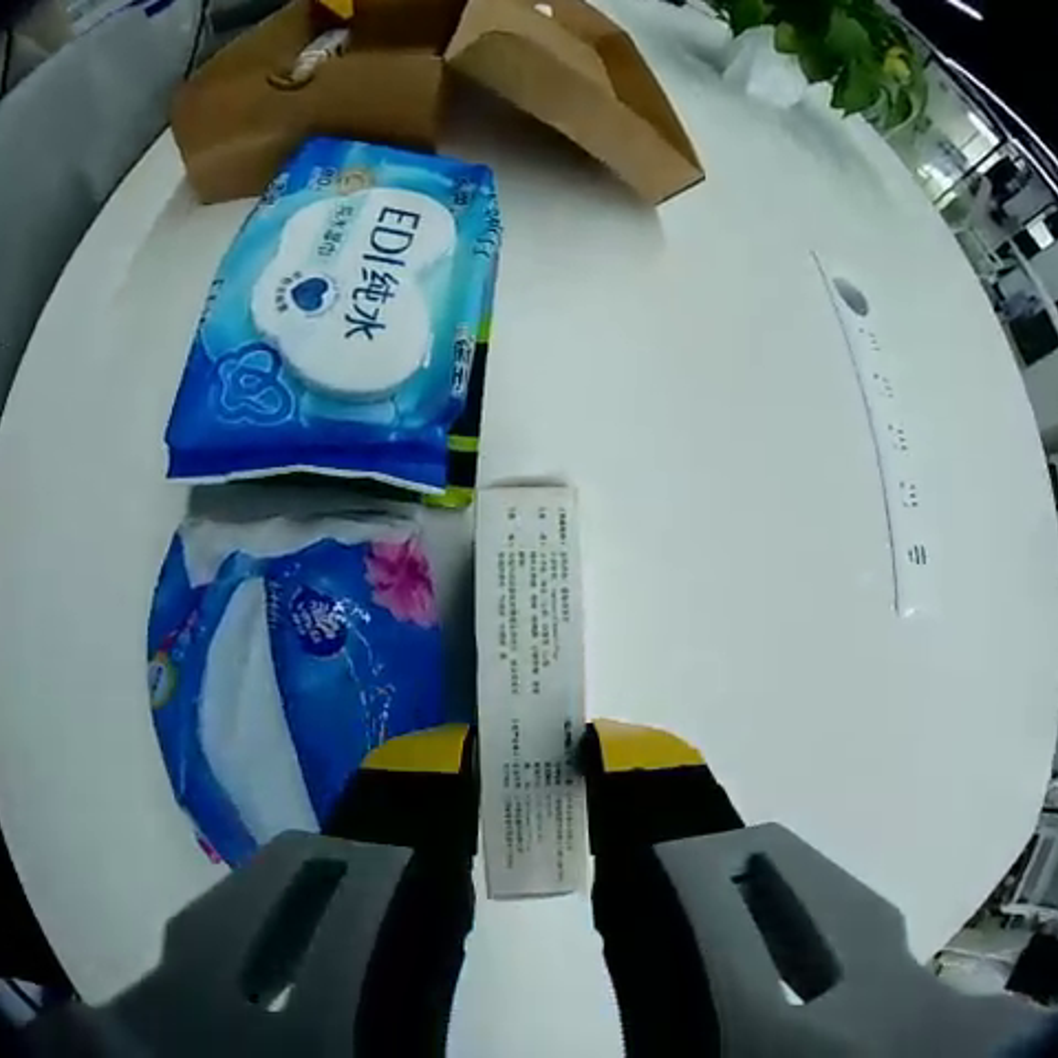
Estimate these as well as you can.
Q: In the camera image, which one lacks the other on its right side: the blue tissue pack seen at (276, 673) or the flat white printed pack seen at (532, 684)?
A: the flat white printed pack
Q: To avoid crossing, the arm entering from the image's right edge should take which object, the flat white printed pack seen at (532, 684) or the blue tissue pack seen at (276, 673)?
A: the flat white printed pack
